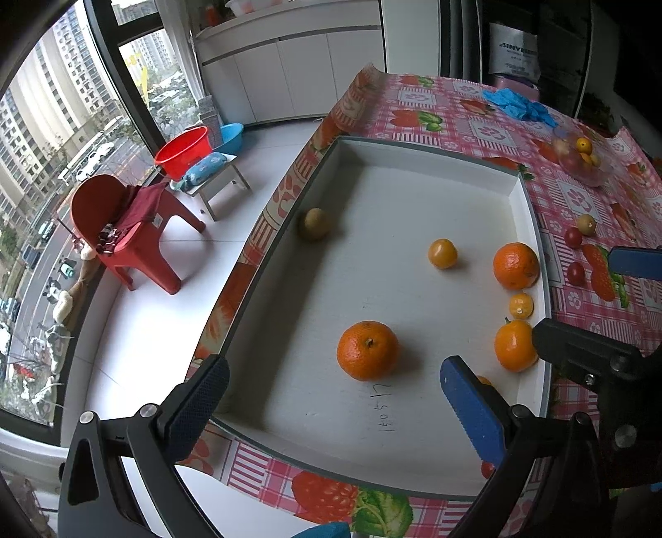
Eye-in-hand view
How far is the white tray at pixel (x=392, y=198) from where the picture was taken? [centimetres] 24.1
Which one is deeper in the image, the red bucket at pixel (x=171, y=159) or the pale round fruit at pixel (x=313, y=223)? red bucket
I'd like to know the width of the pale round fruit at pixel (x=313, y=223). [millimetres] 27
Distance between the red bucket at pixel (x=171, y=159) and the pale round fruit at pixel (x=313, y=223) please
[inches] 49.1
